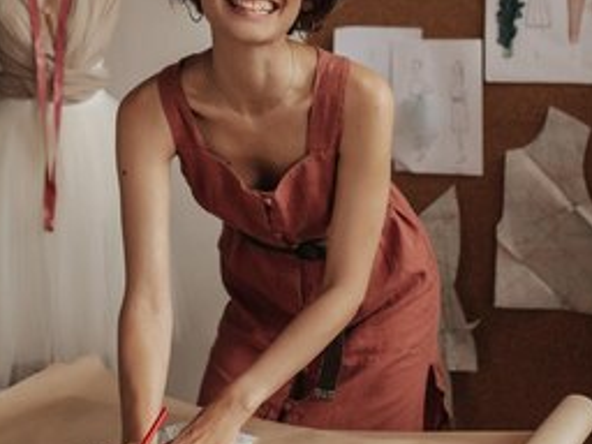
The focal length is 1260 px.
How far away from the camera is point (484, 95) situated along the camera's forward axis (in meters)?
2.79

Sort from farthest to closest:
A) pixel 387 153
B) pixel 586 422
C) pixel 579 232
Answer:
1. pixel 579 232
2. pixel 387 153
3. pixel 586 422

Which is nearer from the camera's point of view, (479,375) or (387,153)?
(387,153)

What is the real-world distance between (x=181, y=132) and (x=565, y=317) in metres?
1.17

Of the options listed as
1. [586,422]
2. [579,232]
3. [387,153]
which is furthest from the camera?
[579,232]

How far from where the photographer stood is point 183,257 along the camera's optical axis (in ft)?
10.5

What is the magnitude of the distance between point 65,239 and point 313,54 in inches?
44.9

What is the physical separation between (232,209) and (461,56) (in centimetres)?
94

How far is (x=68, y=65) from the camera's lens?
290 centimetres

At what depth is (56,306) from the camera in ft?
9.58

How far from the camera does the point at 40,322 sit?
293cm

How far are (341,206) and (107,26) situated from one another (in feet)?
3.96

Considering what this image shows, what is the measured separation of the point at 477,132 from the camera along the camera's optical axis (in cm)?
281

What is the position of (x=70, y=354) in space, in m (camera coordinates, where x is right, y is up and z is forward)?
(-0.52, -0.30, 2.94)

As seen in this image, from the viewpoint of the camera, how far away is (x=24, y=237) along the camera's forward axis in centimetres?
292

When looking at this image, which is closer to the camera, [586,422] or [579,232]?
[586,422]

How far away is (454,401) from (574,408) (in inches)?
49.4

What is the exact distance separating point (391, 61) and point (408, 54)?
42mm

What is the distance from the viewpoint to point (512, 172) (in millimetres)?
2778

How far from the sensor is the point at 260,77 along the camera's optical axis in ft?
6.33

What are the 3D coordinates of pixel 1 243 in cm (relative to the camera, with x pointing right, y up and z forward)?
(-67, -5, 290)

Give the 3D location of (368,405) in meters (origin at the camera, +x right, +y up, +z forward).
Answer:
(0.12, -0.31, 2.13)

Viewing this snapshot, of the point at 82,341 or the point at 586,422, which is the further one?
the point at 82,341
